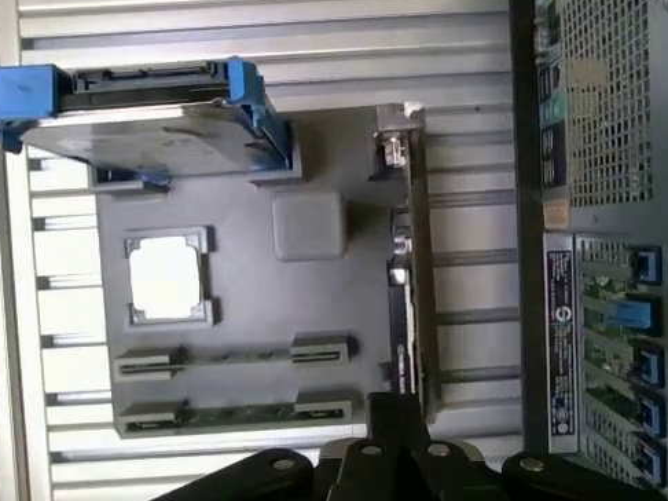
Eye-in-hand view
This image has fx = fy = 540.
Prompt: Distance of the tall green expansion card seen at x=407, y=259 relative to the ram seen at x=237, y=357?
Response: It's about 14 cm.

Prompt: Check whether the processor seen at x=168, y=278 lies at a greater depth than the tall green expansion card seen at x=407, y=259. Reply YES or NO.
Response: YES

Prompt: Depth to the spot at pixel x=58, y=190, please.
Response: Its depth is about 37 cm.

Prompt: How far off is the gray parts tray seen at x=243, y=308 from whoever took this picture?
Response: Roughly 36 cm from the viewpoint.

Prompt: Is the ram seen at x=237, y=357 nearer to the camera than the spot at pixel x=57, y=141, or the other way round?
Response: Going with the spot at pixel x=57, y=141.

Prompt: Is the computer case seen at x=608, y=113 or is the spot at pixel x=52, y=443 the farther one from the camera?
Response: the spot at pixel x=52, y=443

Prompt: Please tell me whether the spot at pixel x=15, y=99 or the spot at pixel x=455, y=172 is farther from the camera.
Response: The spot at pixel x=455, y=172, I'd say.

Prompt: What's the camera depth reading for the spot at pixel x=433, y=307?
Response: 36 cm from the camera.

